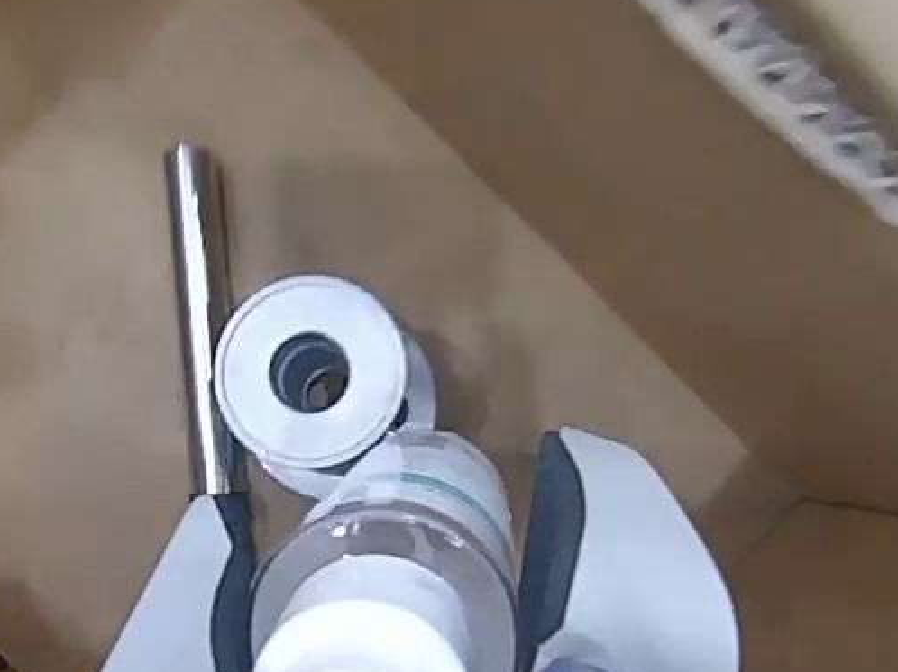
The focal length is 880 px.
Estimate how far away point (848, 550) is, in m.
0.211
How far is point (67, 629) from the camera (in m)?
0.277
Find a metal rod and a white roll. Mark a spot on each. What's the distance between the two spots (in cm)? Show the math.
Metal rod: pixel (192, 177), depth ≈ 25.8 cm
White roll: pixel (320, 368), depth ≈ 21.5 cm
Offset in the image plane ≈ 7.5 cm
Depth offset = 25.8 − 21.5 = 4.3 cm
Total distance = √(offset in the image plane² + depth offset²) = √(7.5² + 4.3²) = 8.6 cm
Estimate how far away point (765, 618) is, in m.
0.219
